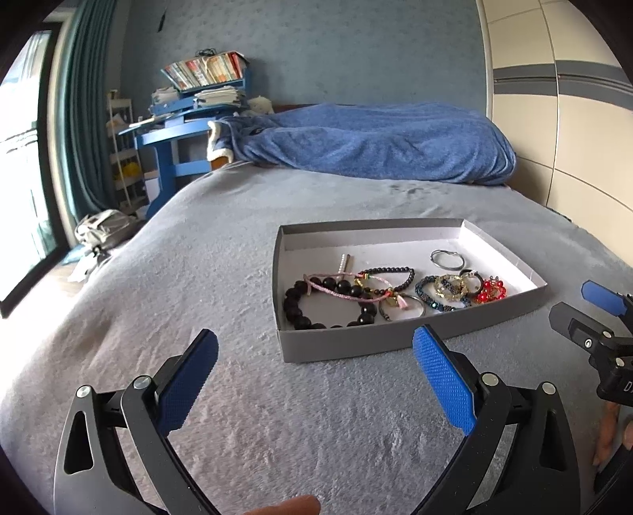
Is there a blue blanket in this image? Answer yes or no.
yes

What's the z-distance of the shallow grey tray near (356,341) from the camera?
162 mm

Depth reading at the point at (290,78)?
1362 mm

Which of the two, the point at (503,227) or the point at (458,235), is further from the camera?
the point at (503,227)

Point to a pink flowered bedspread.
I can't see the pink flowered bedspread here.

